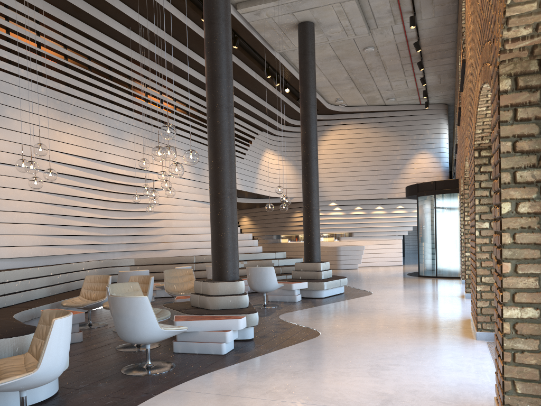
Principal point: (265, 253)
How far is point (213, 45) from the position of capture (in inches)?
243

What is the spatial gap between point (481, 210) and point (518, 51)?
3.01 meters

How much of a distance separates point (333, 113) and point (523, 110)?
15.6m

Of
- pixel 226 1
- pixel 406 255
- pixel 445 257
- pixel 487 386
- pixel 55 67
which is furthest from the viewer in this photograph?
pixel 406 255

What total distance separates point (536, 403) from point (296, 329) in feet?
12.9

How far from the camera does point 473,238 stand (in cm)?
584

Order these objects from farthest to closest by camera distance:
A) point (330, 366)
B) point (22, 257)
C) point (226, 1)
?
1. point (22, 257)
2. point (226, 1)
3. point (330, 366)

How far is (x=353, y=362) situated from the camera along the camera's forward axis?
4603 mm

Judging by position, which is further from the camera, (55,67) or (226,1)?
(55,67)

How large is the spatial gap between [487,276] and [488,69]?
9.09ft

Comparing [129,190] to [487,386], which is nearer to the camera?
[487,386]

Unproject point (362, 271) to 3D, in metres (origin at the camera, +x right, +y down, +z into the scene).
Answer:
(3.51, 0.65, 16.86)

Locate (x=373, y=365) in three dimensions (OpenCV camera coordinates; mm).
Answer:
(1046, 1079, 4506)

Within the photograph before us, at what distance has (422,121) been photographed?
17.5 metres

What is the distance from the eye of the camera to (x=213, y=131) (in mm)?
6230

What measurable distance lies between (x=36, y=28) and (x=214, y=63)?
12.3 ft

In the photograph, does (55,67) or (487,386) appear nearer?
(487,386)

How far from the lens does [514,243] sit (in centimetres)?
274

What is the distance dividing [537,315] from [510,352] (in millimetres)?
263

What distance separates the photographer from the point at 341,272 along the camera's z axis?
1666 cm

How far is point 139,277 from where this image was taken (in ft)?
23.3

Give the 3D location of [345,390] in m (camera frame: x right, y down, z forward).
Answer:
(0.65, 1.11, 3.78)

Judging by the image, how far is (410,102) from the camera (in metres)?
17.2
